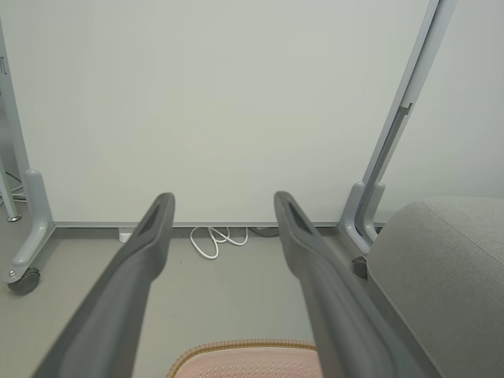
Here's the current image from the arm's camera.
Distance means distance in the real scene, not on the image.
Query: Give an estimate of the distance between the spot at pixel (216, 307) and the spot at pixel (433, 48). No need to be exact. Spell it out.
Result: eighty-eight centimetres
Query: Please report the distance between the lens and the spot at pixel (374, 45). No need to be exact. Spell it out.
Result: sixty-five centimetres
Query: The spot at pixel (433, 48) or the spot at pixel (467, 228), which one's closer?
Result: the spot at pixel (467, 228)
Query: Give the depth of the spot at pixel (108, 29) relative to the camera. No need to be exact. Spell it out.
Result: fifty centimetres
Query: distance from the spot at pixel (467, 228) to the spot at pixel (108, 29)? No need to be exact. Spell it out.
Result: eighty-two centimetres
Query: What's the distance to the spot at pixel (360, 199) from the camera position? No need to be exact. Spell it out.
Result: eighty-nine centimetres
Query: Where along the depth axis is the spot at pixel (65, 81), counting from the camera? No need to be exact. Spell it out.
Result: fifty-three centimetres
